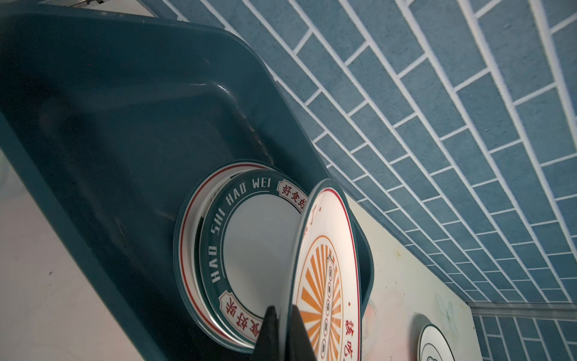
Measured from the camera, the surface at (308,72) is 30.6 cm away.
Between the surface at (465,83) and the surface at (388,171), the one lying at greater depth is the surface at (388,171).
The surface at (388,237) lies at a distance from the surface at (465,83) of about 32.0 cm.
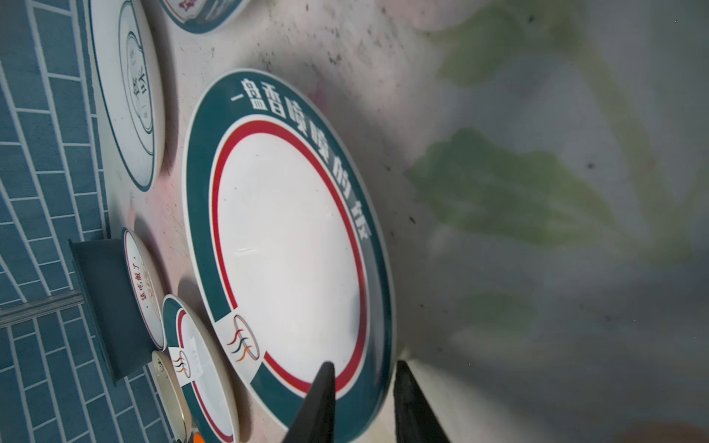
Measured from the camera, the surface at (317,133) is 8.3 cm away.
Between the surface at (265,176) and the surface at (83,47), the one lying at greater depth is the surface at (83,47).
The surface at (544,85) lies at a distance from the surface at (280,127) of about 9.1 cm.
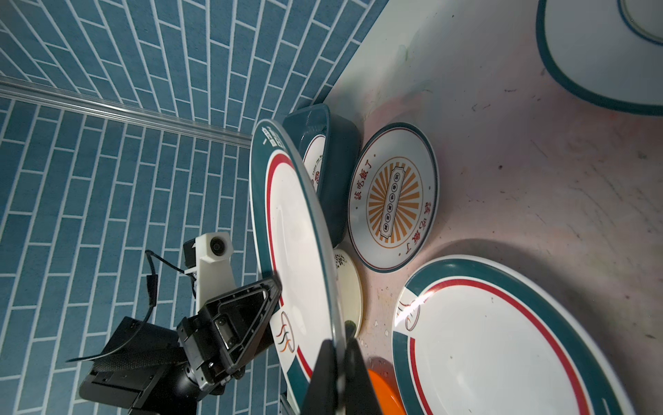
Measured from the camera, the surface at (598,336) is 14.2 cm away.
Between the surface at (589,254) and the surface at (535,106), the one lying at greater depth is the surface at (535,106).
The surface at (297,291) lies at a distance from the surface at (111,204) of about 70.1 cm.
